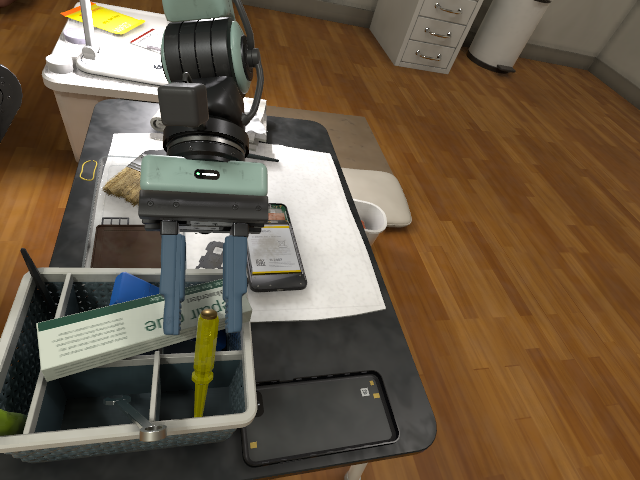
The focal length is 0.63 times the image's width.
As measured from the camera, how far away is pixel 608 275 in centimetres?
114.6

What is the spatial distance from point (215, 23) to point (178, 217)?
0.164 metres

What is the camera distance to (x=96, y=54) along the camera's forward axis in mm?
838

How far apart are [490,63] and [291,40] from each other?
103.1cm

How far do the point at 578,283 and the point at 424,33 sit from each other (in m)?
1.208

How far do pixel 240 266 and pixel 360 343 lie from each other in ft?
0.746

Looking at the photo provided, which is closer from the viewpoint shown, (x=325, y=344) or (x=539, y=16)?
(x=325, y=344)

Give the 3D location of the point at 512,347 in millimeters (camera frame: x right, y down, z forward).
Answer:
(413, 231, 884)

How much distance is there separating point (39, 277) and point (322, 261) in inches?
12.60

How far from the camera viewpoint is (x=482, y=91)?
6.138 feet

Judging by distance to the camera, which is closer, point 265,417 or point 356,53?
point 265,417

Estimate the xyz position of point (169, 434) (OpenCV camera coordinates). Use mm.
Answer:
(-113, 146, 309)

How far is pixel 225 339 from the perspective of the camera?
433 millimetres

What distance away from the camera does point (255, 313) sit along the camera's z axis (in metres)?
0.480

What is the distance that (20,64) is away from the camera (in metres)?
1.151

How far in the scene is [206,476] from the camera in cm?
35.9

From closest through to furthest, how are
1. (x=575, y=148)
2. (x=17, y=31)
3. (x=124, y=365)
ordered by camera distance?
(x=124, y=365)
(x=17, y=31)
(x=575, y=148)

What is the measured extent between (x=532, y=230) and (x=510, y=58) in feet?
4.129

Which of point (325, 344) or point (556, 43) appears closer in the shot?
point (325, 344)

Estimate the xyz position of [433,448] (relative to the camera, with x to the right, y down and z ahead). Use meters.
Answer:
(0.191, 0.350, 0.692)

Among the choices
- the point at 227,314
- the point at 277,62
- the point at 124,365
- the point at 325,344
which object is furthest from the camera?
the point at 277,62

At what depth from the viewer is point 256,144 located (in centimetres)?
69.4

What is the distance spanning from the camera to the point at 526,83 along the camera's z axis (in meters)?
2.097
